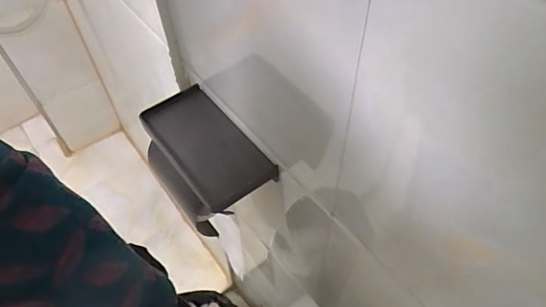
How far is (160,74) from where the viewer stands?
0.66 meters

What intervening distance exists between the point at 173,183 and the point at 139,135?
93.2cm

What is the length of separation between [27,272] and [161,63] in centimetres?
40.9

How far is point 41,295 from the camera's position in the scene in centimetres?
28.4

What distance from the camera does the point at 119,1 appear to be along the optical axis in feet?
2.07

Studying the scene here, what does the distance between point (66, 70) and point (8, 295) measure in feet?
3.35

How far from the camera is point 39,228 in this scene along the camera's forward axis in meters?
0.27

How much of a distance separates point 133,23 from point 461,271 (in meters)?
0.55

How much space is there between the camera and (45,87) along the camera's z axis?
46.87 inches

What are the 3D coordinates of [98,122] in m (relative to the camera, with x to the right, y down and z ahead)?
(-0.533, -0.096, 1.326)

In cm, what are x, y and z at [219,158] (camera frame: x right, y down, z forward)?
(-6.0, 0.6, 48.6)

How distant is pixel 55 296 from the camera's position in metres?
0.29

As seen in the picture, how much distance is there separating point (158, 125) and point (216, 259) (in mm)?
759

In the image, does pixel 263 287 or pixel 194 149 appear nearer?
pixel 194 149

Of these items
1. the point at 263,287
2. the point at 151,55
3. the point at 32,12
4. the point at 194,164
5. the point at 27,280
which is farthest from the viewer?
the point at 263,287

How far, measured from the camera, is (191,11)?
45.2cm

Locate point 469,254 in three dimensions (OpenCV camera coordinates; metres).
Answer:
(0.127, 0.065, 0.280)

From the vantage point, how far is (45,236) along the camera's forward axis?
0.902 feet

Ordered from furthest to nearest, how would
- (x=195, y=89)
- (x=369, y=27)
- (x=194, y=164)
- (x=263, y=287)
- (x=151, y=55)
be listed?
(x=263, y=287) → (x=151, y=55) → (x=195, y=89) → (x=194, y=164) → (x=369, y=27)

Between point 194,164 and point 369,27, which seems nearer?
point 369,27

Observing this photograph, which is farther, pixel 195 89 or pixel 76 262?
pixel 195 89

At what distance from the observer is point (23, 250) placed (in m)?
0.27

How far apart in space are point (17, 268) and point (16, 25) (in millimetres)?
878
